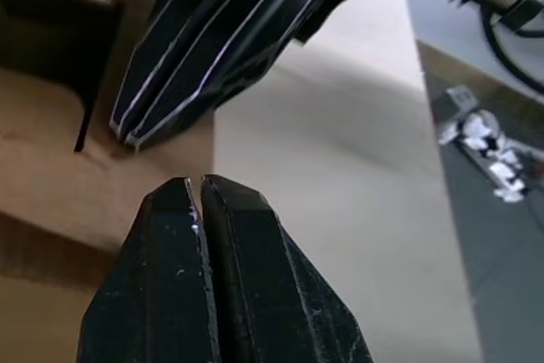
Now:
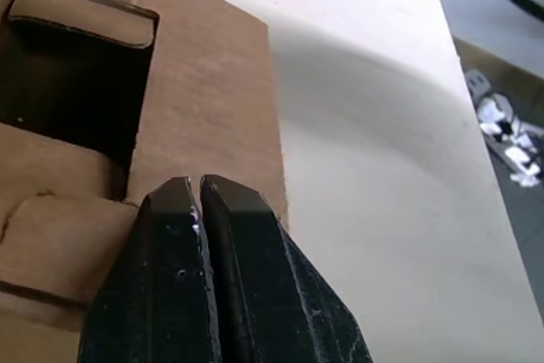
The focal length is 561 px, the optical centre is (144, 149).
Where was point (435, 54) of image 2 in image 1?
[402, 70]
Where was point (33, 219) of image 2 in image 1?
moved
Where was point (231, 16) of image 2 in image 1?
hidden
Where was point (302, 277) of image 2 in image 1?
on the gripper
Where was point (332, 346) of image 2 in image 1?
on the gripper
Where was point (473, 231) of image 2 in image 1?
[421, 235]
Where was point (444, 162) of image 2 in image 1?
[399, 170]
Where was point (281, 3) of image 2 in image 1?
hidden
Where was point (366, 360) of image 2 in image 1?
on the gripper
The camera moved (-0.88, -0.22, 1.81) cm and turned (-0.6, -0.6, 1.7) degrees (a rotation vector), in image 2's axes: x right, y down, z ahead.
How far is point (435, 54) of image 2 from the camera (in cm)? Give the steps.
Same point in image 1: (402, 70)
Lens distortion: small
Without the rotation = (402, 70) rotated by (0.6, 0.6, -1.7) degrees = (407, 56)
Parallax in x = 407 − 435 = -28 px
Pixels from centre = 407 − 144 = 263 px
Depth = (focal length × move right − pixels from centre × move ahead) / parallax = (561 × (-0.88) − 263 × 1.81) / (-28) = (-493.68 − 476.03) / (-28) = -969.71 / (-28) = 34.6 cm
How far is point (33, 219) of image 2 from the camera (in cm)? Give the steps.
Same point in image 1: it moved, so can't triangulate
Depth by eye ≈ 9.4 cm
